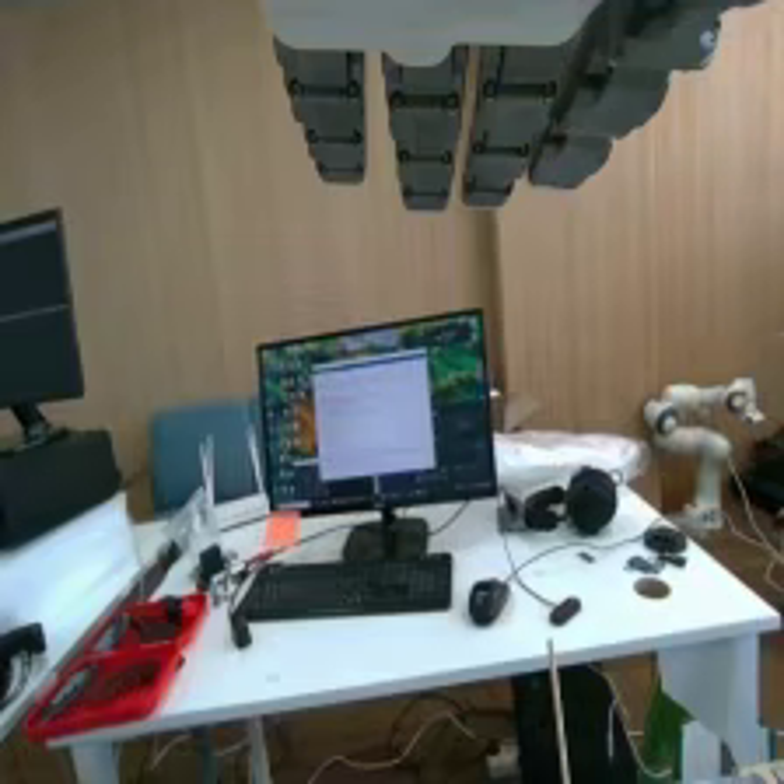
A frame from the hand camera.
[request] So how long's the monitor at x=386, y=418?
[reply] 21.1 inches
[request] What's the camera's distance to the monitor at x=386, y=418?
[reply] 44.3 inches
